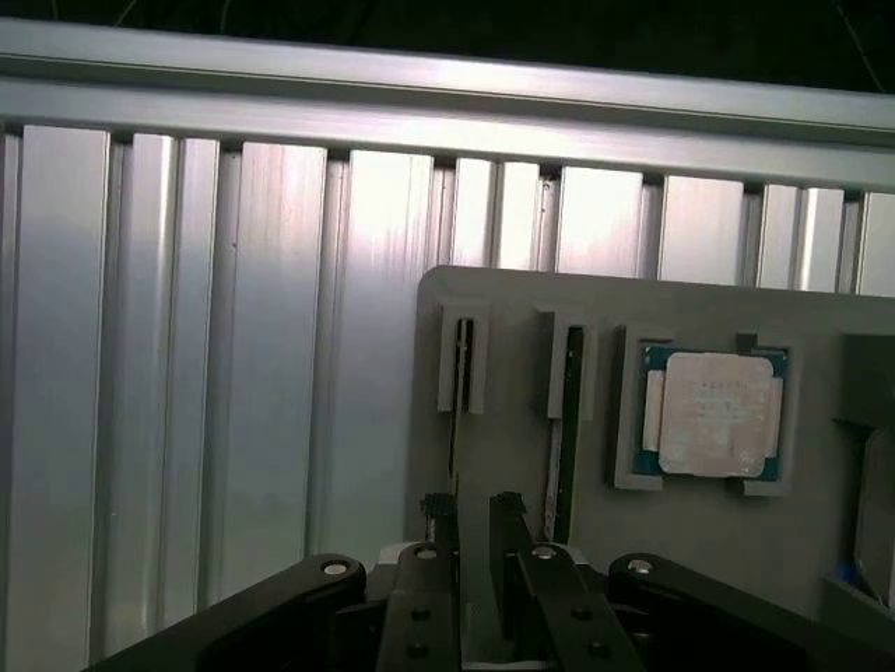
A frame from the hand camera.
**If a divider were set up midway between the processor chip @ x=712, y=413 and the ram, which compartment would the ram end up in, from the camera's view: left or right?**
Left.

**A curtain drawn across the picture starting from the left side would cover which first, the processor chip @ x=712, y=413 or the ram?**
The ram.

